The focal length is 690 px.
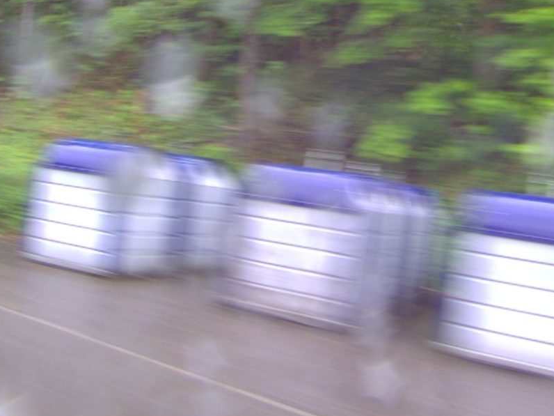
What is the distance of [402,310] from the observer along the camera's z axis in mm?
8882

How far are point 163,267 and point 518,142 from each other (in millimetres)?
7493

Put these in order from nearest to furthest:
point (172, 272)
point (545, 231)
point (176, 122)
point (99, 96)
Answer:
point (545, 231) < point (172, 272) < point (176, 122) < point (99, 96)

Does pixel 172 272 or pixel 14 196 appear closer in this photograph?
pixel 172 272

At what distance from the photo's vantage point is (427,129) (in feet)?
53.8

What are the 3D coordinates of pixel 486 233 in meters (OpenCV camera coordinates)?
(2.06, 0.24, 6.58)

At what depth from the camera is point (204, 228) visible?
400 inches

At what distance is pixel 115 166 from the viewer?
898 cm

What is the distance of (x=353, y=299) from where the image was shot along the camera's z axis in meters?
7.25

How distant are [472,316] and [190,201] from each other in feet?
15.0

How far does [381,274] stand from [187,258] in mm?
3141

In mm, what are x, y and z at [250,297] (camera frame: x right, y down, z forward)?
(-287, 961, 7825)

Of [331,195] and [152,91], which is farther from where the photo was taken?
[152,91]

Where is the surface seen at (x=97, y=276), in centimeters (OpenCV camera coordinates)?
(-221, 82, 887)

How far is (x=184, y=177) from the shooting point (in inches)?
392

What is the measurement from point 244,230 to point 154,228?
1.93 metres

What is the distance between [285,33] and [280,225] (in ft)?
21.9

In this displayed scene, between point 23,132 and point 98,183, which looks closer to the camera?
point 98,183

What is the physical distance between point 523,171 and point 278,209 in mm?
8388

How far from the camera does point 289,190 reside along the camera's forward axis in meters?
7.76

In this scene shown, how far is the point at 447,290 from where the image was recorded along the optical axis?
11817 mm

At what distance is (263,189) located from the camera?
7911 millimetres

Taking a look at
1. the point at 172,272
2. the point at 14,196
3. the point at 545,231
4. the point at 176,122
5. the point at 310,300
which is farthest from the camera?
the point at 176,122
